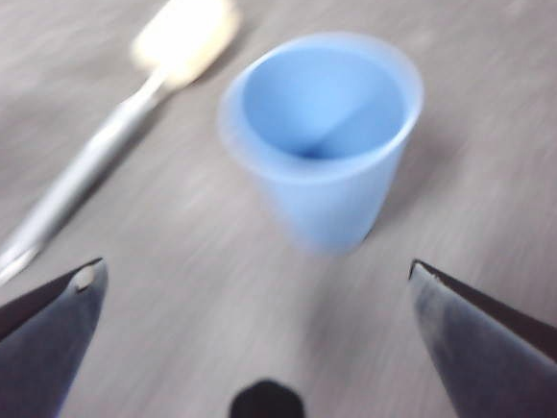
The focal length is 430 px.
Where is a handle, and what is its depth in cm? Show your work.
Position in the image: (65, 192)
Edge pixels: (62, 172), (86, 192)
Span in the image = √((86 − 62)² + (192 − 172)²) = 31 px
Real span ≈ 2.2 cm
Depth = focal length × real span ÷ span in the image = 430 × 2.2 ÷ 31 = 30.5 cm
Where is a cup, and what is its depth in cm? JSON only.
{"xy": [320, 115], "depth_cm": 24.9}
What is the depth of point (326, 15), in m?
0.388
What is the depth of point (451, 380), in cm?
11.0
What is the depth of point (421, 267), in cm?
12.5
